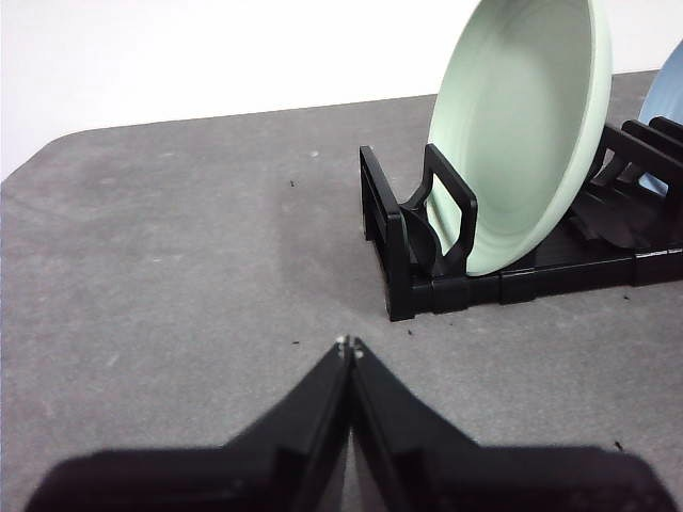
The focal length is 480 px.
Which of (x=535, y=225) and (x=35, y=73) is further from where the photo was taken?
(x=35, y=73)

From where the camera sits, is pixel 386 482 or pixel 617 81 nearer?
pixel 386 482

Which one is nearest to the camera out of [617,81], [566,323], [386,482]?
[386,482]

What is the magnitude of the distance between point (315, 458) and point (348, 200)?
1.305 feet

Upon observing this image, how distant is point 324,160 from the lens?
555 millimetres

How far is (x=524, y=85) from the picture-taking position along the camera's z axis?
326 mm

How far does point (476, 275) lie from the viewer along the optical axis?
31.6 centimetres

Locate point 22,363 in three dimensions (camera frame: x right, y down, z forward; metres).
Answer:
(-0.205, 0.067, 0.306)

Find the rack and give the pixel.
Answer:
[411, 257]

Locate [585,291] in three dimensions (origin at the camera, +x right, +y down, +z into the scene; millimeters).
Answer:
(159, 24, 329)

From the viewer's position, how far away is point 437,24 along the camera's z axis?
2.334 feet

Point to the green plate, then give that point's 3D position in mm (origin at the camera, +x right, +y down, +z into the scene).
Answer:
(528, 128), at (116, -83, 315)

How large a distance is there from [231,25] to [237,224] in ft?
1.244

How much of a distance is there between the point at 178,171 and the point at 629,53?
0.702m

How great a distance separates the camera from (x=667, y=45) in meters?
0.762

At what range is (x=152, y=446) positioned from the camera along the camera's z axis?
25.0cm

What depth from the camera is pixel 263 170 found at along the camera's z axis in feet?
1.782

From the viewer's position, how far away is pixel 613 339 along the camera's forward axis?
0.947 feet

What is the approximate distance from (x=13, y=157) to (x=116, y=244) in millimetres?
431
